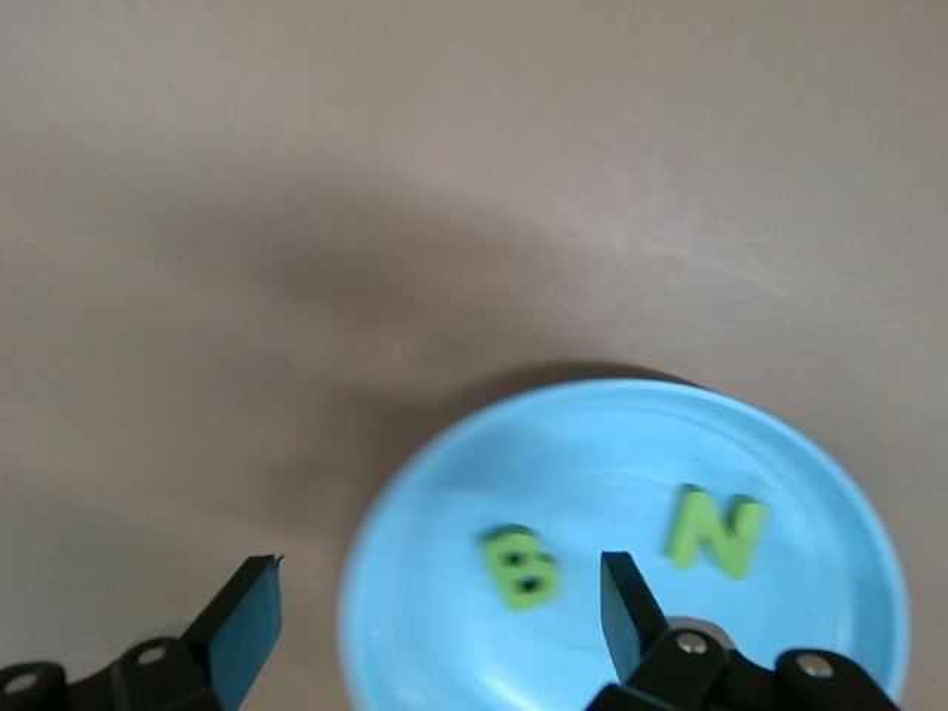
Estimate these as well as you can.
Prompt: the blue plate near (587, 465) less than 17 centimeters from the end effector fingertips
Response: yes

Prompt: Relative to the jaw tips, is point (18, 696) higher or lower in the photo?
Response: lower

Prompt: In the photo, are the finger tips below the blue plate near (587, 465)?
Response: yes

